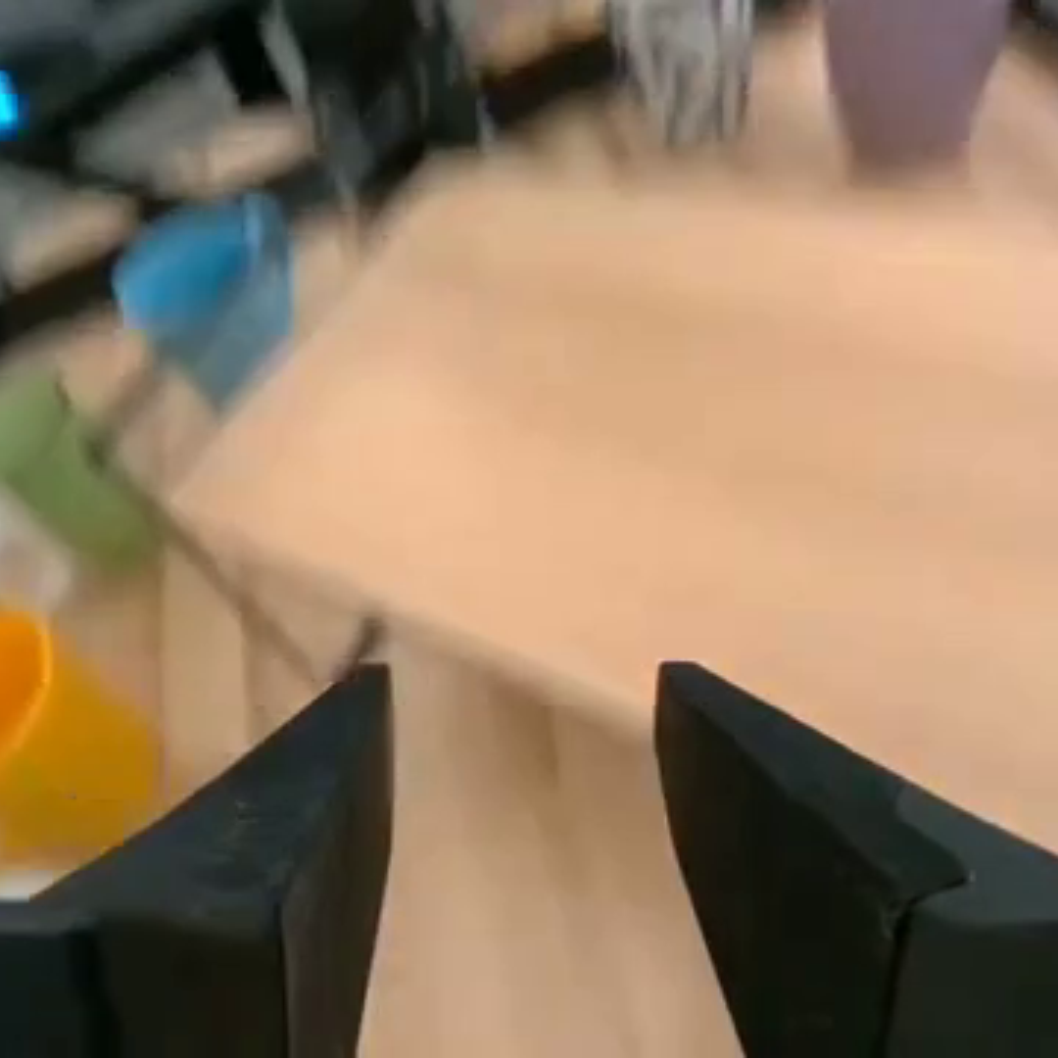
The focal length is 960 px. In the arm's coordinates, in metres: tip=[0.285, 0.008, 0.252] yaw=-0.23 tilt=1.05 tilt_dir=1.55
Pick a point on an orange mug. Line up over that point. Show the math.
Orange mug: at (13, 750)
Going straight down, the gripper lands at: (693, 959)
Gap right in the image ≈ -0.255 m
Gap up in the image ≈ 0.107 m
Image right, in the arm's axes = (cos(yaw), sin(yaw)) = (cos(-0.23), sin(-0.23)) = (0.974, -0.228)
Image up, in the arm's axes = (-sin(yaw), cos(yaw)) = (0.228, 0.974)
Move = gap right × image right + gap up × image up = -0.255 × (0.974, -0.228) + 0.107 × (0.228, 0.974) = (-0.224, 0.162) m
New position = tip + move = (0.285, 0.008) + (-0.224, 0.162) = (0.061, 0.170) m
Distance to move = √((-0.224)² + 0.162²) = 0.276 m
Lined up before moving (within 0.02 m)? 0.276 ≥ 0.02, so no
